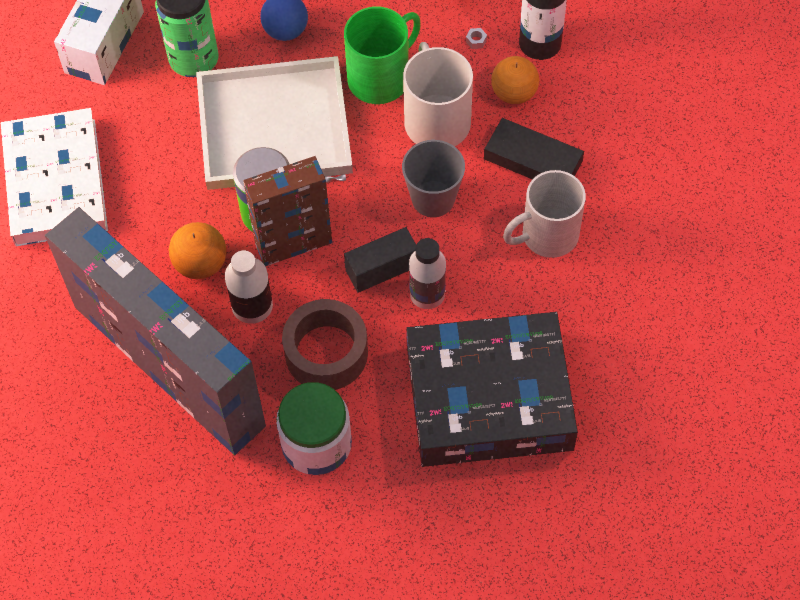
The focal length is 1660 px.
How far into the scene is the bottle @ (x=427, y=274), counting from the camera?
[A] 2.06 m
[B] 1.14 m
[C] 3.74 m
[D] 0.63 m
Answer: A
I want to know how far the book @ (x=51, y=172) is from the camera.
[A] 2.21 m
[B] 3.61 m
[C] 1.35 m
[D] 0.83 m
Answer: A
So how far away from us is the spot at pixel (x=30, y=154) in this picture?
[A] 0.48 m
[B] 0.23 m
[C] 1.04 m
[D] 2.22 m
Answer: D
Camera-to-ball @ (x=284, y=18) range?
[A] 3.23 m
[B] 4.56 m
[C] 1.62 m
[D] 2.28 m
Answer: D
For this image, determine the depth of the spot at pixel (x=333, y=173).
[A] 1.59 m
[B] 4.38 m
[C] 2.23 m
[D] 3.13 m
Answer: C
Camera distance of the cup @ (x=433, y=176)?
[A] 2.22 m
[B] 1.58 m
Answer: A
